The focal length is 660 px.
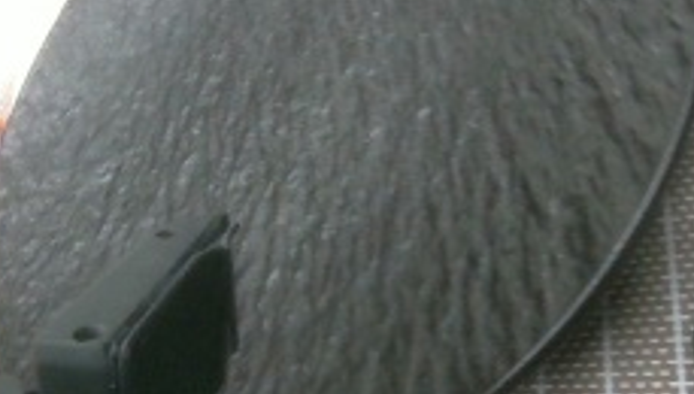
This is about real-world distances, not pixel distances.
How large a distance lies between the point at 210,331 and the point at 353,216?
6.3 cm

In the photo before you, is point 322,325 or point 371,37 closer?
point 322,325

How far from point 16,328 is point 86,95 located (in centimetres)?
7.7

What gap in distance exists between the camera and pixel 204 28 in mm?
207

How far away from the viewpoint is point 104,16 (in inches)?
8.91

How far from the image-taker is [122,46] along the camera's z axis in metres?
0.220

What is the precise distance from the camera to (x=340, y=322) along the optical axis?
13.7 centimetres

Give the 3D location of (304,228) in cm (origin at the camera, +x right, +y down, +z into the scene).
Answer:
(-1.0, 0.8, 15.7)

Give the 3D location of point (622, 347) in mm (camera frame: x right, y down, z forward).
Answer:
(51, 28, 118)

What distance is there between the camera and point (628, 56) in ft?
0.385

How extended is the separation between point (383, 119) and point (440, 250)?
1.57 inches

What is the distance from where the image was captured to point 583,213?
110 millimetres

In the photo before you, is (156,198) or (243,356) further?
(156,198)

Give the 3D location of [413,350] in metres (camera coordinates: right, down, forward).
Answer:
(0.013, 0.028, 0.121)

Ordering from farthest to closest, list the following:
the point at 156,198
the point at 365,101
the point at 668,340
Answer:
the point at 156,198
the point at 365,101
the point at 668,340

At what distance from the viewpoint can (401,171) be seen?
146 millimetres

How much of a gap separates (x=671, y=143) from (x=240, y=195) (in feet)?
0.351

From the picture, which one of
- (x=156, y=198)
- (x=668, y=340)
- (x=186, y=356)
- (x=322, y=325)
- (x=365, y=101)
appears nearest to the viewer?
(x=186, y=356)

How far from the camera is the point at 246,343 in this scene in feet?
0.489

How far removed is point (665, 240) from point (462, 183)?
1.62 inches

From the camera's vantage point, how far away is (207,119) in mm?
192

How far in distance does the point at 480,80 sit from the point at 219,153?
0.254ft

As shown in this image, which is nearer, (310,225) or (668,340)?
(668,340)
